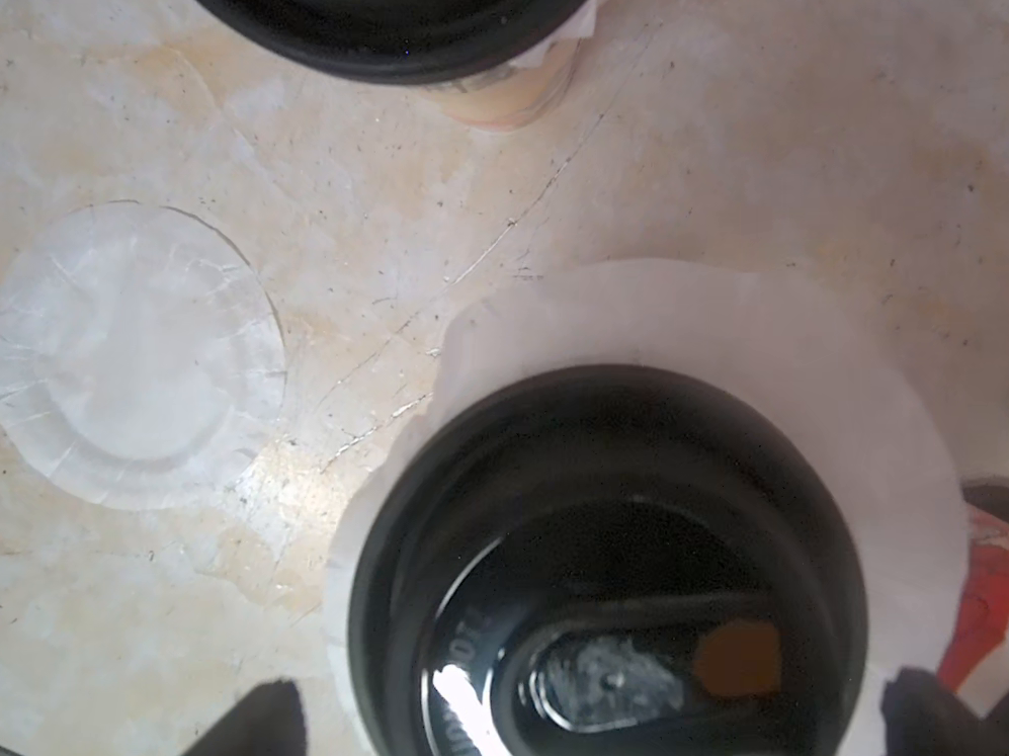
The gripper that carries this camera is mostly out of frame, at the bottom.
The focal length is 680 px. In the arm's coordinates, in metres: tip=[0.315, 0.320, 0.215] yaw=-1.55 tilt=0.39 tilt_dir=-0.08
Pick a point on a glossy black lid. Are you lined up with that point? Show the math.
Glossy black lid: pixel (608, 624)
Going straight down, the gripper lands at: (587, 690)
Offset right in the image ≈ 0.003 m
Offset up in the image ≈ 0.011 m
Image right, in the arm's axes = (cos(yaw), sin(yaw)) = (cos(-1.55), sin(-1.55)) = (0.021, -1.000)
Image up, in the arm's axes = (-sin(yaw), cos(yaw)) = (1.000, 0.021)
Move = offset right × image right + offset up × image up = 0.003 × (0.021, -1.000) + 0.011 × (1.000, 0.021) = (0.011, -0.003) m
Goal = tip + move = (0.315, 0.320) + (0.011, -0.003) = (0.326, 0.317) m
Length of the move = √(0.011² + (-0.003)²) = 0.011 m
Lined up (within 0.02 m)? 0.011 < 0.02, so yes
